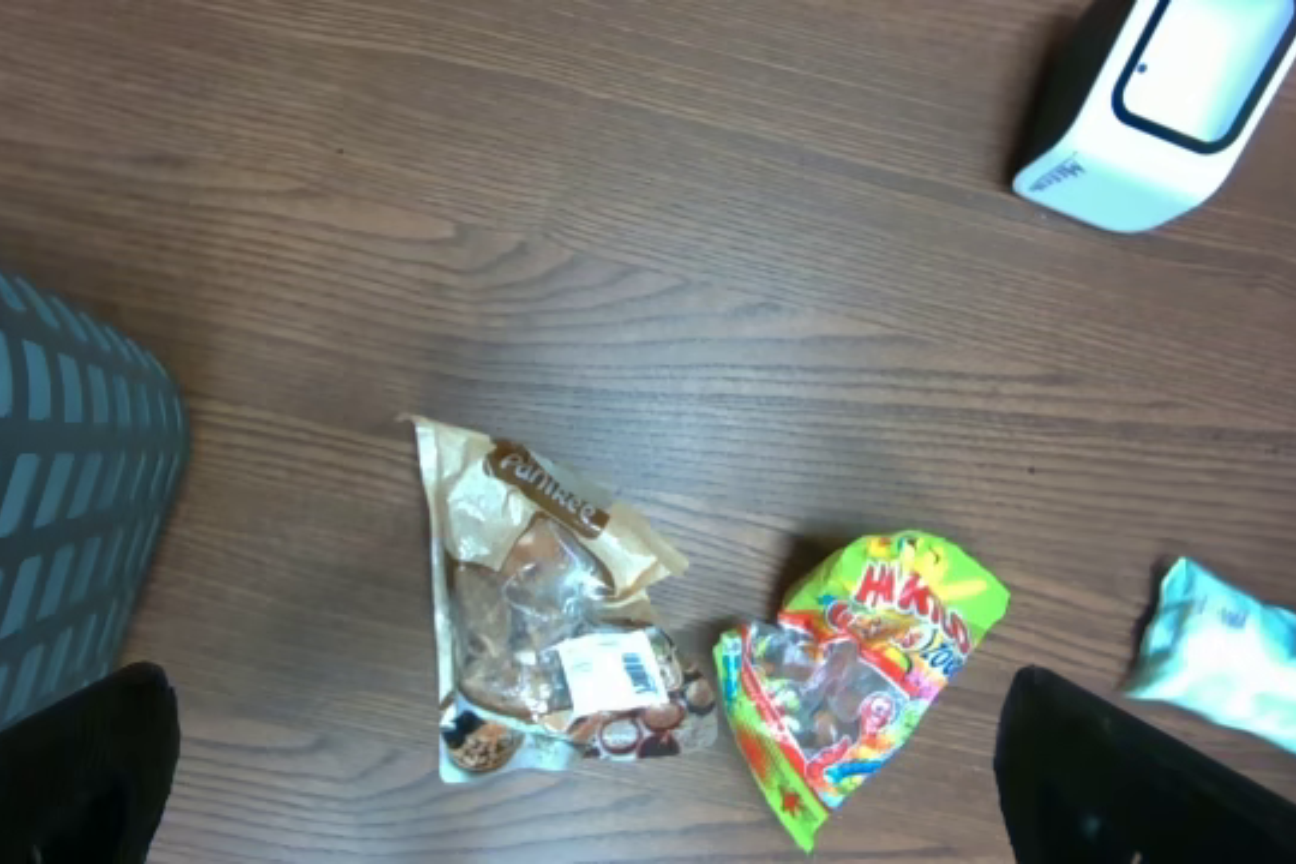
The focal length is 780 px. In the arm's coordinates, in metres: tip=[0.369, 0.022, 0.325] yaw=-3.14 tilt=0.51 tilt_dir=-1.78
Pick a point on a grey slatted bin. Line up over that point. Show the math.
Grey slatted bin: at (1, 442)
Spot straight below the gripper: (502, 522)
Offset right in the image ≈ -0.146 m
Offset up in the image ≈ 0.033 m
Image right, in the arm's axes = (cos(yaw), sin(yaw)) = (cos(-3.14), sin(-3.14)) = (-1.000, -0.002)
Image up, in the arm's axes = (-sin(yaw), cos(yaw)) = (0.002, -1.000)
Move = offset right × image right + offset up × image up = -0.146 × (-1.000, -0.002) + 0.033 × (0.002, -1.000) = (0.146, -0.033) m
New position = tip + move = (0.369, 0.022) + (0.146, -0.033) = (0.515, -0.011) m
Length of the move = √(0.146² + (-0.033)²) = 0.150 m
Lined up already (within 0.02 m)? 0.150 ≥ 0.02, so no
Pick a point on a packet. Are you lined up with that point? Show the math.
Packet: at (831, 675)
Spot straight below the gripper: (502, 522)
Offset right in the image ≈ 0.169 m
Offset up in the image ≈ -0.077 m
Image right, in the arm's axes = (cos(yaw), sin(yaw)) = (cos(-3.14), sin(-3.14)) = (-1.000, -0.002)
Image up, in the arm's axes = (-sin(yaw), cos(yaw)) = (0.002, -1.000)
Move = offset right × image right + offset up × image up = 0.169 × (-1.000, -0.002) + (-0.077) × (0.002, -1.000) = (-0.169, 0.077) m
New position = tip + move = (0.369, 0.022) + (-0.169, 0.077) = (0.200, 0.099) m
Length of the move = √((-0.169)² + 0.077²) = 0.186 m
Lined up (within 0.02 m)? 0.186 ≥ 0.02, so no
